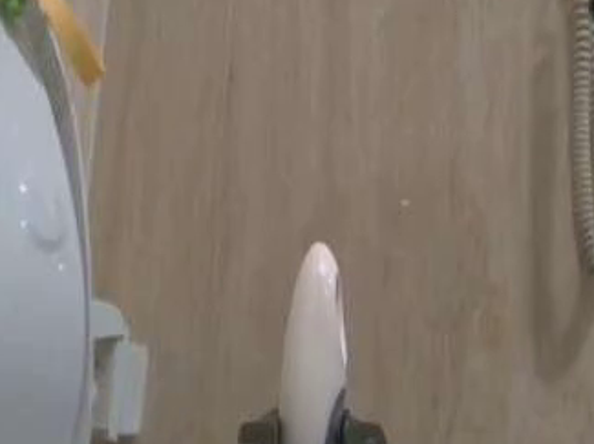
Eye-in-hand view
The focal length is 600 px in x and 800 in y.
> Is the spot at pixel x=68, y=139 at less than 0.8 metres from the camera? Return a boolean.
true
> Which is the more faraway one, the spot at pixel x=587, y=55 or the spot at pixel x=156, y=37?
the spot at pixel x=156, y=37
> How far is the spot at pixel x=190, y=432 from where the picture was taken?
0.737 metres
> I'm wondering how far the spot at pixel x=156, y=37 is from the spot at pixel x=190, y=432.
0.455 metres
